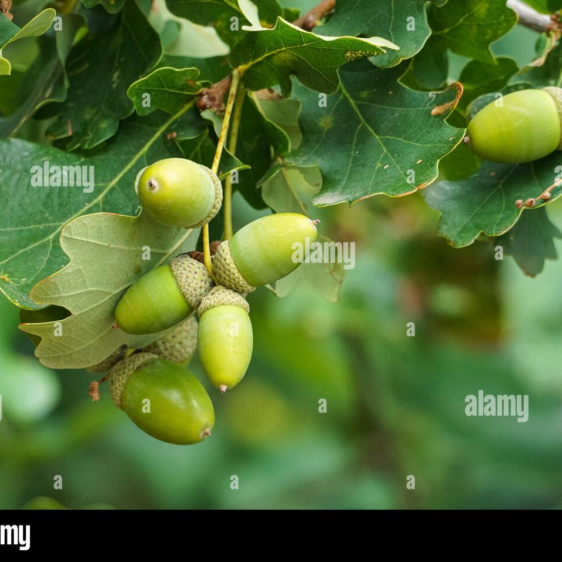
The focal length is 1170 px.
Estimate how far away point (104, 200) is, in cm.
28.6
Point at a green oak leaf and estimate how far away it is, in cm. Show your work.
Pixel: (373, 135)
Edges: (285, 158), (463, 129)
Size in pixels = √((463 − 285)² + (158 − 129)²) = 180 px
Actual size ≈ 4.4 cm
Distance = focal length × actual size ÷ size in pixels = 1170 × 4.4 ÷ 180 = 28.6 cm
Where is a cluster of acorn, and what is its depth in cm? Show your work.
Pixel: (198, 294)
Edges: (154, 436), (216, 177)
Size in pixels = √((216 − 154)² + (436 − 177)²) = 266 px
Actual size ≈ 6.0 cm
Distance = focal length × actual size ÷ size in pixels = 1170 × 6.0 ÷ 266 = 26.4 cm
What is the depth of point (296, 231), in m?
0.263
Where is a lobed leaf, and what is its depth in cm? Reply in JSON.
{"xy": [499, 194], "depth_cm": 29.3}
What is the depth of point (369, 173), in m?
0.280
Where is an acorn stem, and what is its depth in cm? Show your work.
Pixel: (219, 156)
Edges: (210, 275), (236, 69)
Size in pixels = √((236 − 210)² + (275 − 69)²) = 208 px
Actual size ≈ 4.9 cm
Distance = focal length × actual size ÷ size in pixels = 1170 × 4.9 ÷ 208 = 27.6 cm
